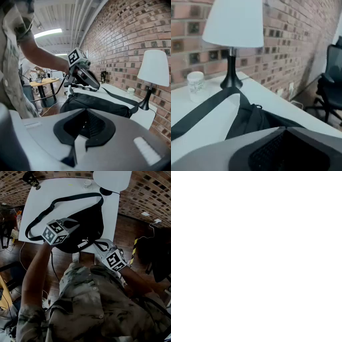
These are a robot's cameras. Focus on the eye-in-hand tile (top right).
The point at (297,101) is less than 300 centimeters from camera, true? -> Yes
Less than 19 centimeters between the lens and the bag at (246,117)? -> No
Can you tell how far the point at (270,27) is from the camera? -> 56.2 centimeters
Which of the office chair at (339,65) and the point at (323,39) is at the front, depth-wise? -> The office chair at (339,65)
